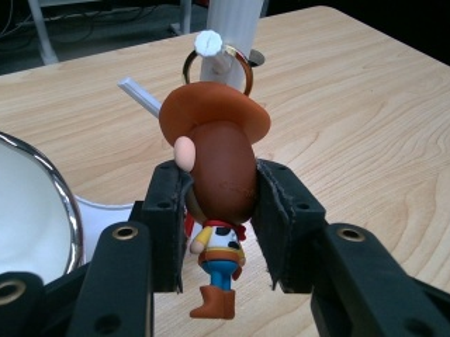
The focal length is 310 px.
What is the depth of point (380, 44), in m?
0.45
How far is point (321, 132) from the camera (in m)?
0.31
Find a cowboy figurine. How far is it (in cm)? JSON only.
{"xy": [213, 122], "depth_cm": 11.3}
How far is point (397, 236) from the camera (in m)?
0.24
